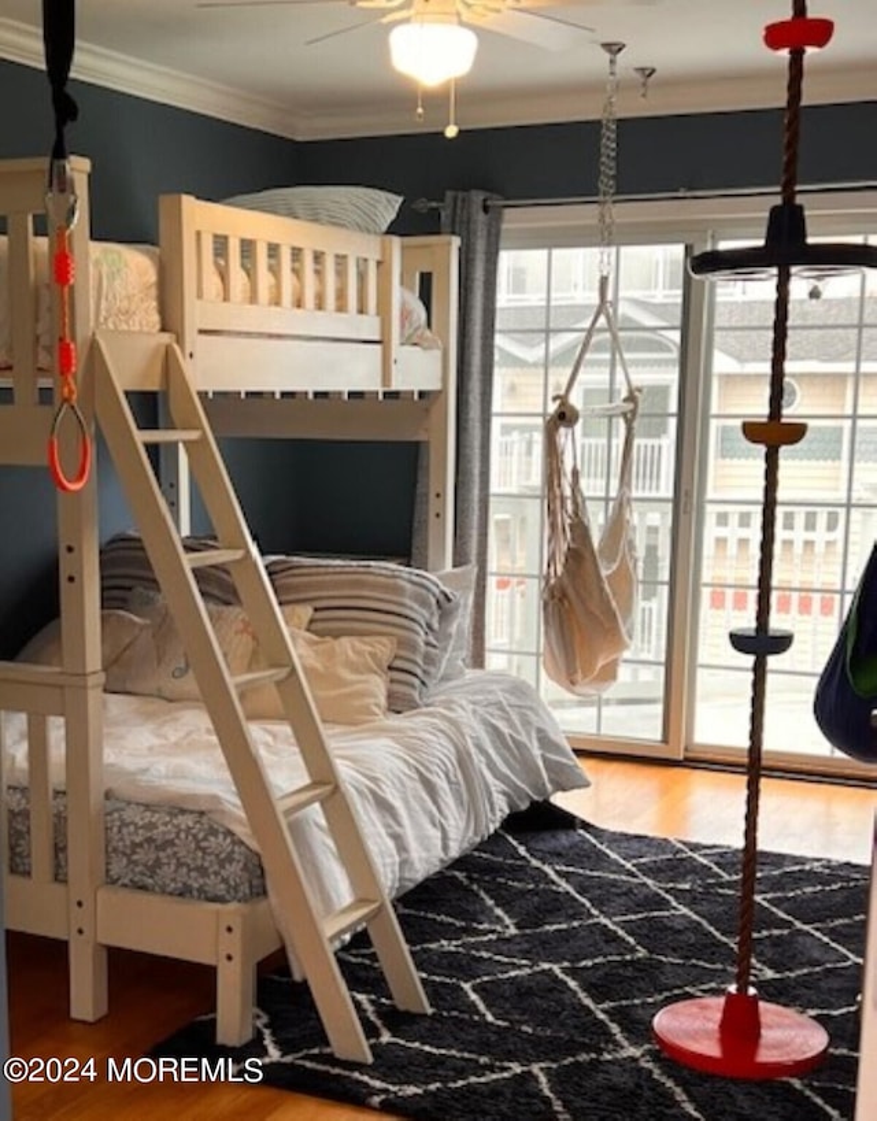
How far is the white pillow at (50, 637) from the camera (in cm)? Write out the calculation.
Endpoints: (17, 659), (146, 621)
Actual size ≈ 39.0 cm
Size in pixels = √((146 - 17)² + (659 - 621)²) = 134 px
Focal length ≈ 1330 px
Depth = focal length · actual size / size in pixels = 1330 · 39.0 / 134 = 387.1 cm
